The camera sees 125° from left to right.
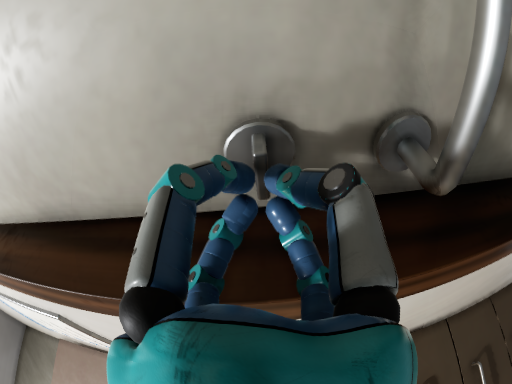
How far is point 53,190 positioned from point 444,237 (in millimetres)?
368

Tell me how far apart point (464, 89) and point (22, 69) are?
27.3cm

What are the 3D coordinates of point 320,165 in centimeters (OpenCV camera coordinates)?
(4.8, -2.0, 17.0)

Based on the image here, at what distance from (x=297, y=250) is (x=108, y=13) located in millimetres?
169

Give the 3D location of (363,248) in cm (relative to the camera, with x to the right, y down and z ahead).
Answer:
(2.5, 1.3, 5.0)

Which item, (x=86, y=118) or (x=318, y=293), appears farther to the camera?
(x=86, y=118)

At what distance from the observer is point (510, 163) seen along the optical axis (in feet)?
0.555

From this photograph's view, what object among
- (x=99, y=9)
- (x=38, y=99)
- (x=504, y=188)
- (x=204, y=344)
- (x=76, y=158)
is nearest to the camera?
(x=204, y=344)

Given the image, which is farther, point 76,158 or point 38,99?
point 76,158

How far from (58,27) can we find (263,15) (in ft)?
0.419

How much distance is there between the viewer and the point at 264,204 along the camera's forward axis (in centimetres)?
19.6

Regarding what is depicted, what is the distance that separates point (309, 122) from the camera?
145mm

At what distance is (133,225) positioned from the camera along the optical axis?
7.88 inches

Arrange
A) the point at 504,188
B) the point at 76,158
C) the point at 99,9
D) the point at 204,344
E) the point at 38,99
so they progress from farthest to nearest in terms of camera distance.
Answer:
the point at 504,188
the point at 76,158
the point at 38,99
the point at 99,9
the point at 204,344

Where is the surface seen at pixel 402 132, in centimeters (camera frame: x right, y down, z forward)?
(10.4, -4.2, 14.1)

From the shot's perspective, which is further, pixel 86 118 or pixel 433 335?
pixel 433 335

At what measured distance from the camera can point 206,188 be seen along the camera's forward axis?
82mm

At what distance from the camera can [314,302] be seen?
0.094m

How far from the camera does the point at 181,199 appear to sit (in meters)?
0.066

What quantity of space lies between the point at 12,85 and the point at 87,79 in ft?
0.271

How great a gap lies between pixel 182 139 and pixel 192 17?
0.079 metres

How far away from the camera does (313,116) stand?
14.2cm

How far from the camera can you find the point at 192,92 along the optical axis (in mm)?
128
